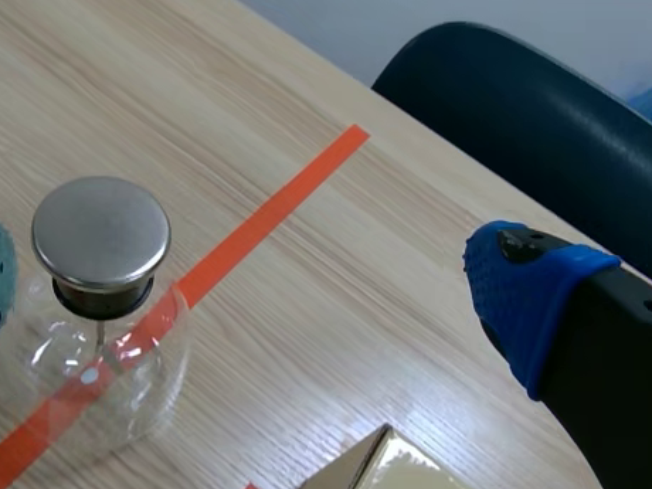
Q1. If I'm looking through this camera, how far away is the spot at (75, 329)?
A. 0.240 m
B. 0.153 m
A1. A

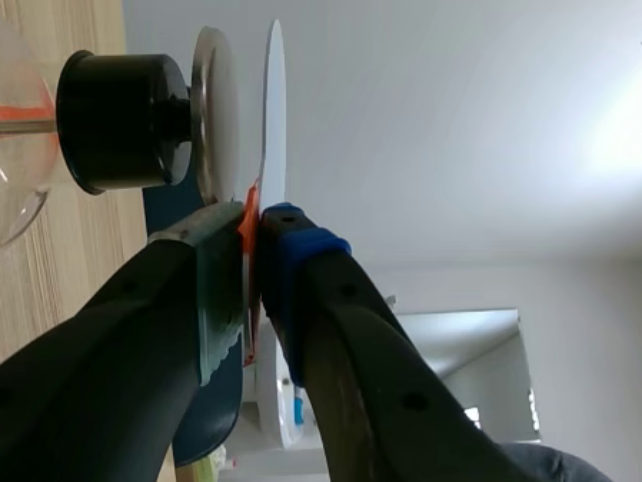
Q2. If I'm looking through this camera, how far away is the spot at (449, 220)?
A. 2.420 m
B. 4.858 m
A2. A

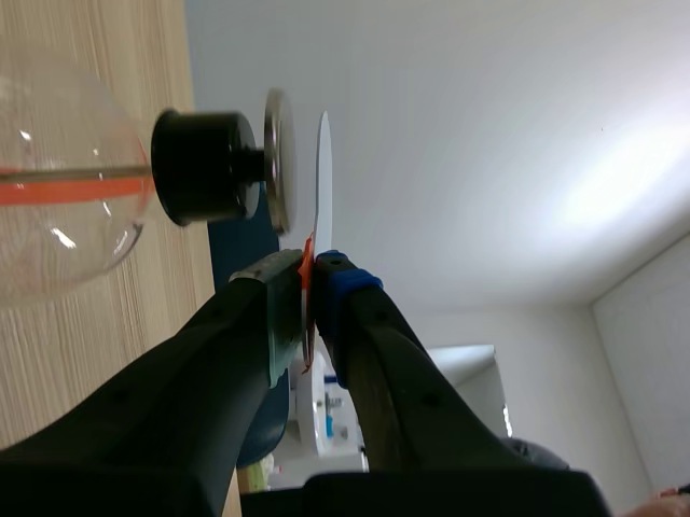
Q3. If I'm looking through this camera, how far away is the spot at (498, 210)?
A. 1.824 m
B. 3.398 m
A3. A

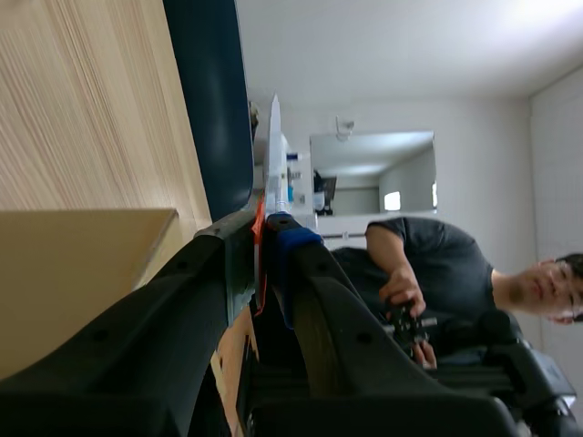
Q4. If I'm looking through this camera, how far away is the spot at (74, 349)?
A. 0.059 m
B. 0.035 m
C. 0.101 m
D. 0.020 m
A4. A

